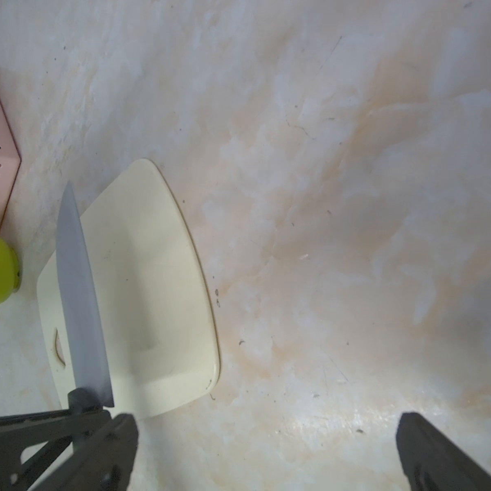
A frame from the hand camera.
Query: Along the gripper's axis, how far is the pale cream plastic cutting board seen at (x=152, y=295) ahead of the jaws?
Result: ~12.3cm
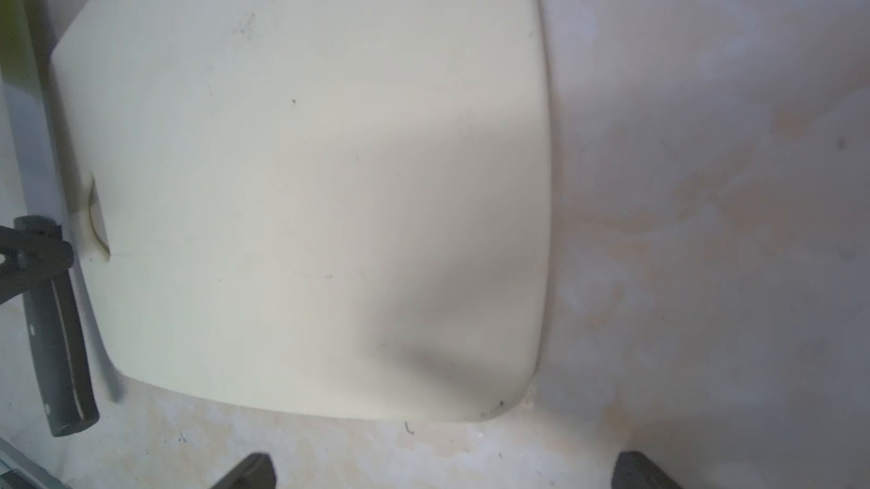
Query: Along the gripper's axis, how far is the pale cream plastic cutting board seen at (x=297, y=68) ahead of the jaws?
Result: ~6.8cm
